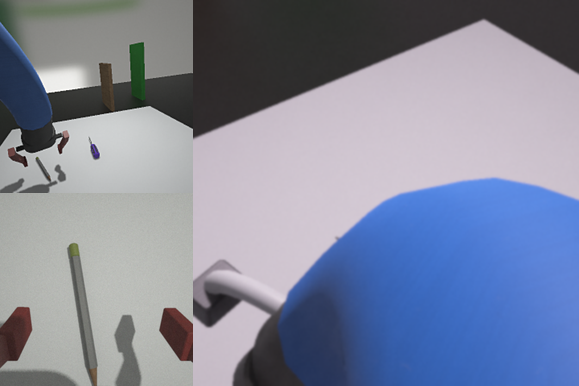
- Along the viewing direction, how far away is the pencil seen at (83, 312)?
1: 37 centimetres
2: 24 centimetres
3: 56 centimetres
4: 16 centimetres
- 4
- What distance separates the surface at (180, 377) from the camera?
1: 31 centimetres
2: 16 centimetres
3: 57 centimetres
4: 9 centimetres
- 2
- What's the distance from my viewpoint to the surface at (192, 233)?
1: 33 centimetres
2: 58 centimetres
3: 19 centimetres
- 3
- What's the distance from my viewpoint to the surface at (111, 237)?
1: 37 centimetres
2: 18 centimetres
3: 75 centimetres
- 2
